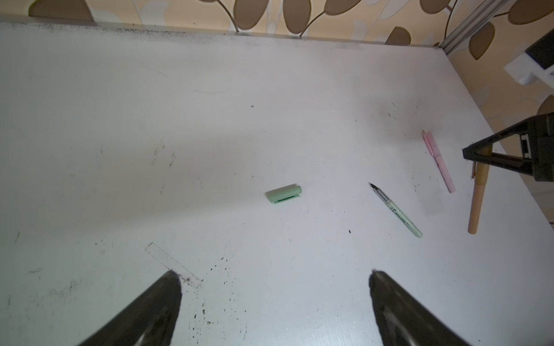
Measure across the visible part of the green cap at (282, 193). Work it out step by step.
Physical size ≈ 5.9 cm
Opposite edges: (267, 198), (301, 188)
Apparent size = √((301 − 267)² + (198 − 188)²) = 35 px
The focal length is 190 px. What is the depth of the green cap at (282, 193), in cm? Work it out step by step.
Depth = focal length × physical size ÷ apparent size = 190 × 5.9 ÷ 35 = 32.0 cm
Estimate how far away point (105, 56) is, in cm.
33.9
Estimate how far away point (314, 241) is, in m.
0.310
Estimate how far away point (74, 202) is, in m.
0.257
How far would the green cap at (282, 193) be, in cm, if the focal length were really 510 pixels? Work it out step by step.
Depth = focal length × physical size ÷ apparent size = 510 × 5.9 ÷ 35 = 86.0 cm
